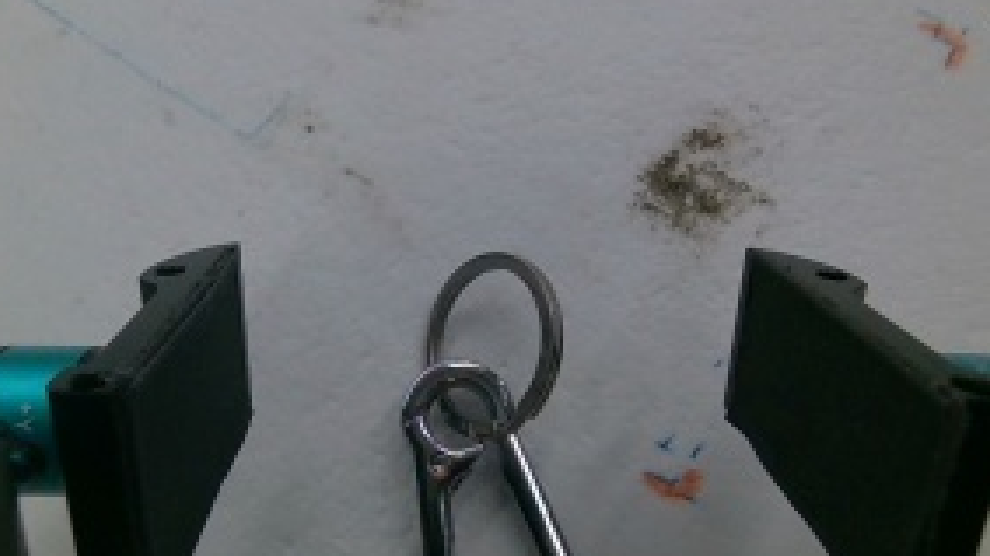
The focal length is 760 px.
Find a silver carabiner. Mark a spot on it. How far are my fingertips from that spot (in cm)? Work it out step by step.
Where the fingertips would meet: at (481, 308), depth ~ 11.4 cm
Silver carabiner: at (446, 459), depth ~ 12.7 cm
Forward = object depth - fingertip depth = 12.7 - 11.4 = 1.3 cm
Right of the fingertips ~ -0.5 cm
Down from the fingertips ~ 2.6 cm
Distance = sqrt(forward**2 + right**2 + down**2) = sqrt(1.3**2 + (-0.5)**2 + 2.6**2) = 2.9 cm
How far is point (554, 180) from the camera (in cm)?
14.6
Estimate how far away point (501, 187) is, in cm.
14.7
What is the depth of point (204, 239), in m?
0.153
